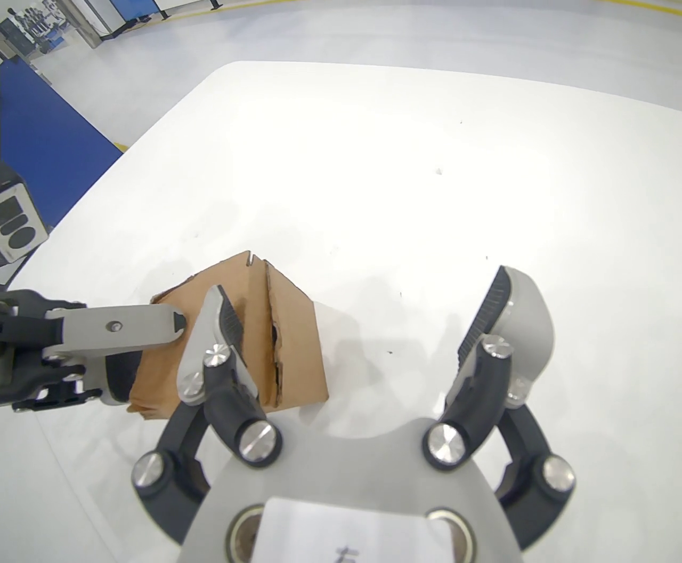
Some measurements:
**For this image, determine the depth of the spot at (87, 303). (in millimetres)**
285 mm

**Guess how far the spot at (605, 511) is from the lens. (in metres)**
0.130 m

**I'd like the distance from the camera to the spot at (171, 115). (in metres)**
0.453 m

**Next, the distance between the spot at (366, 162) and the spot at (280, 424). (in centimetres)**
28.3 cm

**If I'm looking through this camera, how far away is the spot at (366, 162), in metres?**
0.292 m

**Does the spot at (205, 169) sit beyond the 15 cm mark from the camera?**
yes

